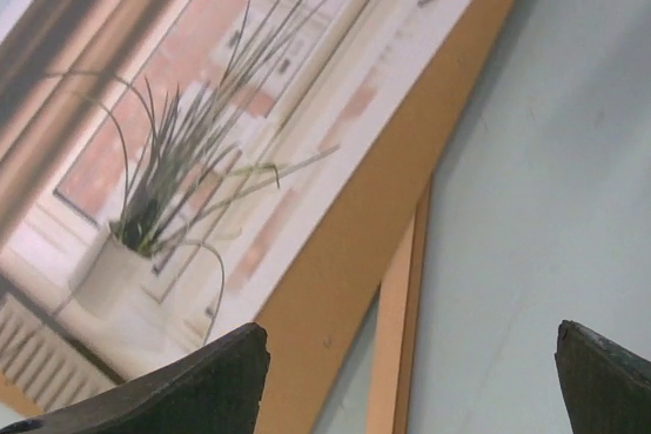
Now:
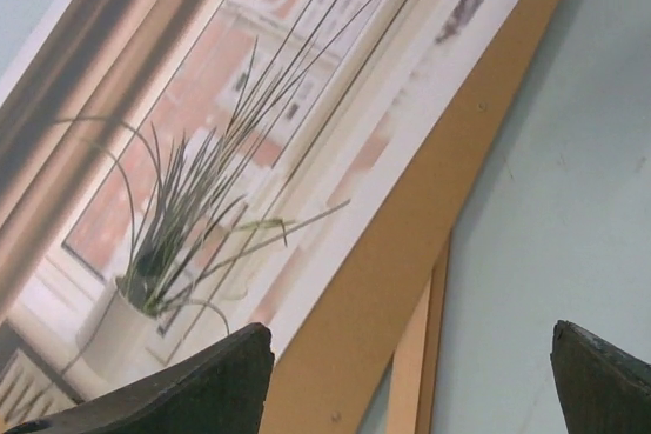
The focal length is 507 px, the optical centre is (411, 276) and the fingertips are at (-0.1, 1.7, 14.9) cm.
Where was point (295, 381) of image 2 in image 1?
[288, 313]
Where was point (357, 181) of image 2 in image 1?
[346, 129]
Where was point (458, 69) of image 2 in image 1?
[439, 29]
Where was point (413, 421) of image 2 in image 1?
[399, 342]
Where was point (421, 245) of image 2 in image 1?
[405, 184]
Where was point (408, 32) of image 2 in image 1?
out of view
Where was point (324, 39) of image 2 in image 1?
[315, 1]
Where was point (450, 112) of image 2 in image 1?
[432, 66]
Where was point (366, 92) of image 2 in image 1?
[354, 48]
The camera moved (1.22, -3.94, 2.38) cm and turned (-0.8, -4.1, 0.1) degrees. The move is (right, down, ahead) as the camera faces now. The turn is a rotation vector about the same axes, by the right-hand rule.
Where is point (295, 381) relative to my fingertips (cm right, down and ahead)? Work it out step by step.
In image 1: (288, 313)
Lens distortion: small
With the camera's turn undone = (288, 313) rotated by (0.8, 4.1, -0.1) degrees = (326, 306)
Shift in y = 306 − 381 = -75 px
Pixels from centre = 306 − 276 = 30 px
Depth = (focal length × move down − pixels from centre × move ahead) ÷ shift = (507 × (-3.94) − 30 × 2.38) ÷ (-75) = (-1997.58 − 71.4) ÷ (-75) = -2068.98 ÷ (-75) = 27.6 cm
Right of the camera = (x − centre x) × depth ÷ focal length = (295 − 411) × 27.6 ÷ 507 = -6.3 cm
Down from the camera = (y − centre y) × depth ÷ focal length = (381 − 276) × 27.6 ÷ 507 = 5.7 cm
Offset = (right, down, depth) − fingertips = (-6.3, 5.7, 27.6) − (-0.1, 1.7, 14.9) = (-6.2, 4.0, 12.7) cm
Is that point where the fingertips would close? no
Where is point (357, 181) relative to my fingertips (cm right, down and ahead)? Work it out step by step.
In image 1: (346, 129)
Lens distortion: small
With the camera's turn undone = (346, 129) rotated by (0.8, 4.1, -0.1) degrees = (382, 122)
Shift in y = 122 − 181 = -59 px
Pixels from centre = 122 − 276 = -154 px
Depth = (focal length × move down − pixels from centre × move ahead) ÷ shift = (507 × (-3.94) − (-154) × 2.38) ÷ (-59) = (-1997.58 − (-366.52)) ÷ (-59) = -1631.06 ÷ (-59) = 27.6 cm
Right of the camera = (x − centre x) × depth ÷ focal length = (357 − 411) × 27.6 ÷ 507 = -2.9 cm
Down from the camera = (y − centre y) × depth ÷ focal length = (181 − 276) × 27.6 ÷ 507 = -5.2 cm
Offset = (right, down, depth) − fingertips = (-2.9, -5.2, 27.6) − (-0.1, 1.7, 14.9) = (-2.8, -6.9, 12.7) cm
Is that point where the fingertips would close? no
